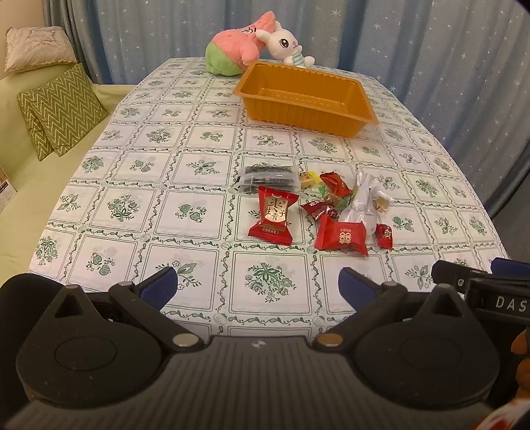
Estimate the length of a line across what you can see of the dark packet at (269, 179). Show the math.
Physical size ≈ 8.0 cm
Endpoints: (239, 179), (299, 179)
Size in the image = 299 - 239 = 60 px
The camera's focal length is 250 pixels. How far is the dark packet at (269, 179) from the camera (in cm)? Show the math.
Distance from the camera = focal length · physical size / size in the image = 250 · 8.0 / 60 = 33.3 cm
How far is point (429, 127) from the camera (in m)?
0.863
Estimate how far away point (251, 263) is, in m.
0.270
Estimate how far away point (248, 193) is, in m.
0.338
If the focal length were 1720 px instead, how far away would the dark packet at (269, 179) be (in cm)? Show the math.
Distance from the camera = focal length · physical size / size in the image = 1720 · 8.0 / 60 = 229.3 cm
